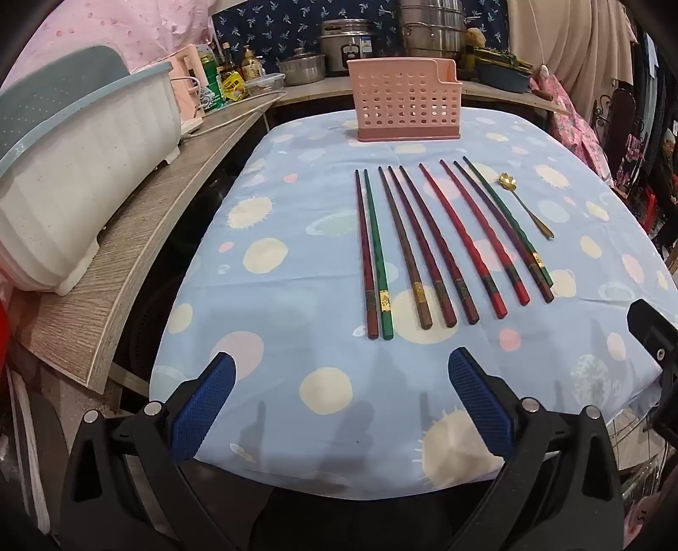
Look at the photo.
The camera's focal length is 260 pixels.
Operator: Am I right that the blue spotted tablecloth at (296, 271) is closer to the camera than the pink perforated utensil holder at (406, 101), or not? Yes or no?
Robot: yes
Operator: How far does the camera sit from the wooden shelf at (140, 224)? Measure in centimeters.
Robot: 23.1 cm
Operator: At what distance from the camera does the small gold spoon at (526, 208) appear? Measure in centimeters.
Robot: 24.9 cm
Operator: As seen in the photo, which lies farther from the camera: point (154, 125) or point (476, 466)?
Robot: point (154, 125)
